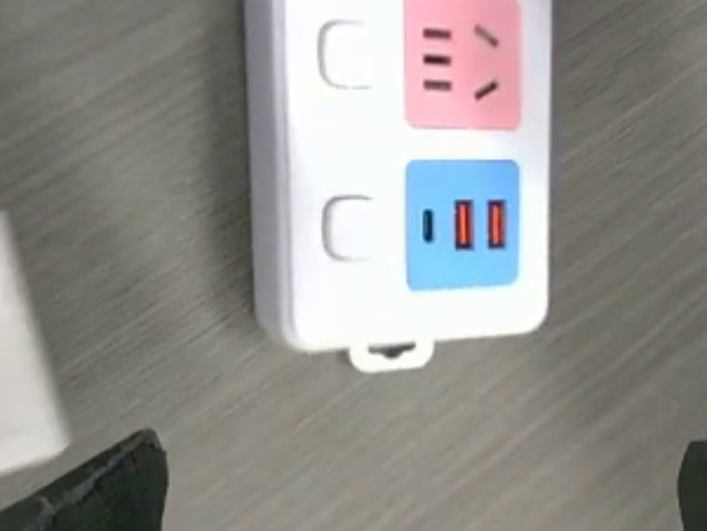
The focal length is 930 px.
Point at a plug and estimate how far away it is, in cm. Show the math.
Location: (461, 203)
Edges: (463, 160), (463, 287)
Size in pixels = 287 - 160 = 127 px
Actual size ≈ 3.5 cm
Depth = focal length × actual size / size in pixels = 930 × 3.5 / 127 = 25.6 cm
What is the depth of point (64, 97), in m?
0.23
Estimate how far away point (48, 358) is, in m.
0.24
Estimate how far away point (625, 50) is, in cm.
30.8
